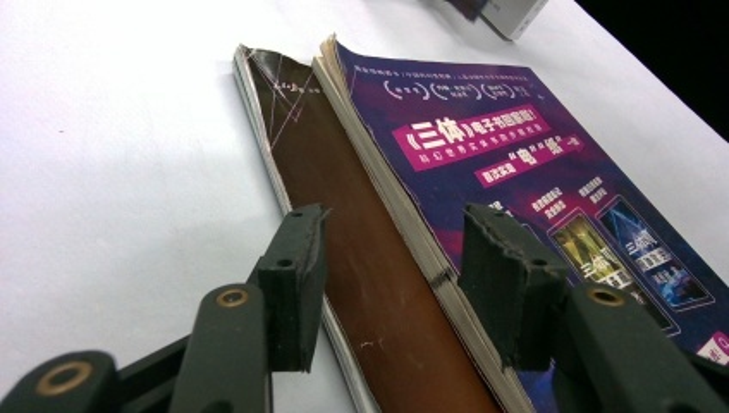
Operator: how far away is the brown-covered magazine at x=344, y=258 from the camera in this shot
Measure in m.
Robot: 0.140
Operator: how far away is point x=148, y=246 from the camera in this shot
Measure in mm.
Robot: 120
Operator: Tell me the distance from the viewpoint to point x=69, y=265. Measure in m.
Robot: 0.109
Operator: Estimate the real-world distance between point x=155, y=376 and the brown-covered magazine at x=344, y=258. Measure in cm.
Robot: 8.3
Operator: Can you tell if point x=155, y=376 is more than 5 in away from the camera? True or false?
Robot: False.
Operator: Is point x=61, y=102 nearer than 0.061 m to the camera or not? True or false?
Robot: False.
